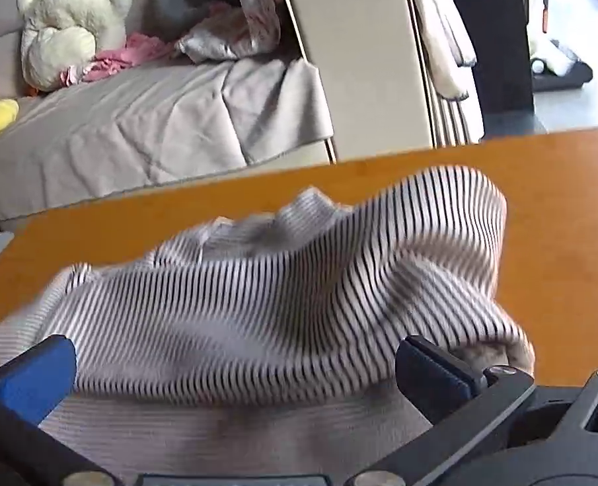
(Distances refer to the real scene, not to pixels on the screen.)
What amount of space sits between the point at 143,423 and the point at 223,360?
0.169 feet

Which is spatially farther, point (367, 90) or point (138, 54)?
point (138, 54)

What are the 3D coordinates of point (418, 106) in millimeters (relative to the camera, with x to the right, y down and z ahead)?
(251, -276, 971)

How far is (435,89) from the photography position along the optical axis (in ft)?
3.407

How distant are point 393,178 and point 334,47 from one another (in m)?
0.634

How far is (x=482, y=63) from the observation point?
4.461ft

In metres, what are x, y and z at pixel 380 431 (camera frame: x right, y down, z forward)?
(0.034, 0.074, 0.184)

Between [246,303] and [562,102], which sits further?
[562,102]

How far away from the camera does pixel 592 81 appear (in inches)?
63.13

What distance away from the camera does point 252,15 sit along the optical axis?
0.980 m

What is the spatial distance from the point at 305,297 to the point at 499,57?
4.617 feet

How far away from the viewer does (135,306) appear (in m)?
0.274

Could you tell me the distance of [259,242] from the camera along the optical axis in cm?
30.3

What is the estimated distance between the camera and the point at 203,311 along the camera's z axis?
25.7 cm

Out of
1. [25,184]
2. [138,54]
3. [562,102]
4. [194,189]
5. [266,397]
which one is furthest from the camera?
[562,102]

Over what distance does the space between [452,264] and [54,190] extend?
1.234 m

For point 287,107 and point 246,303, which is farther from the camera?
point 287,107

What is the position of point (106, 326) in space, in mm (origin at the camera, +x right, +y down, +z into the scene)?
(-110, 49, 268)

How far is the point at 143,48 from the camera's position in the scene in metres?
1.370

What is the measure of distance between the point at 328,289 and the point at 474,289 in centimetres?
6.7

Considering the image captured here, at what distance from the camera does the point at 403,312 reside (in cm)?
20.1

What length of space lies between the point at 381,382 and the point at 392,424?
20 mm

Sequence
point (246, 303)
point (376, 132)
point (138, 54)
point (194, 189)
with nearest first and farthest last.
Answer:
point (246, 303) < point (194, 189) < point (376, 132) < point (138, 54)
